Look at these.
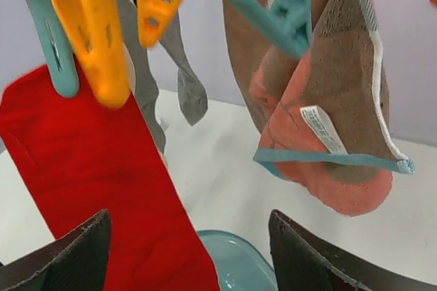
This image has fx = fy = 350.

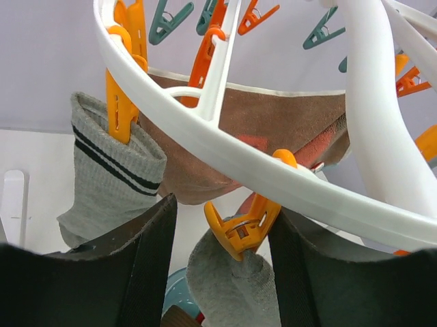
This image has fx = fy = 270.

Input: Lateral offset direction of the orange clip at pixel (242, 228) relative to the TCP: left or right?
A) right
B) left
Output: A
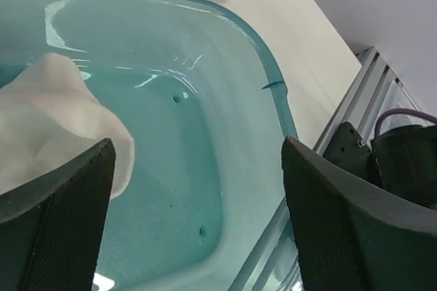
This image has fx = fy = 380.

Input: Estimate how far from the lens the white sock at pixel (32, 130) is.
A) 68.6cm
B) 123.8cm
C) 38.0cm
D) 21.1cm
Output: D
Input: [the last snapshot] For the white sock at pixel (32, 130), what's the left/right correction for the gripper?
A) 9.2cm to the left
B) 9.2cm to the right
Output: A
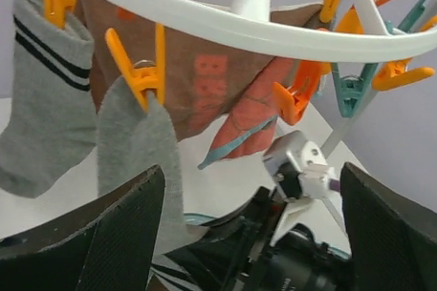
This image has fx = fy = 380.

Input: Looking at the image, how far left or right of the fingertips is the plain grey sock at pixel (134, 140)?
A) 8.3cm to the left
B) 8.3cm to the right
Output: A
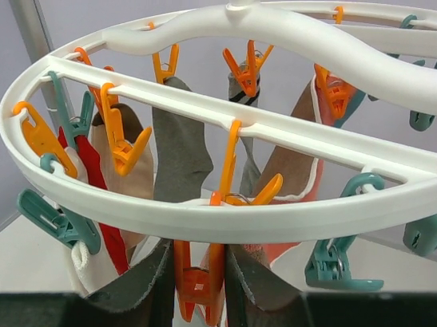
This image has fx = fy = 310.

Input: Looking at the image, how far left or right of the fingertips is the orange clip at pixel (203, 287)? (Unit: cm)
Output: 0.2cm to the right.
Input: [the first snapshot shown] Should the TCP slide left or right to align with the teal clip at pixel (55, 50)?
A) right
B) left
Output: B
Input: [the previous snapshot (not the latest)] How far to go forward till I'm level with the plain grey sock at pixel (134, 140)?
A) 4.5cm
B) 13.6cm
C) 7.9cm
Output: C
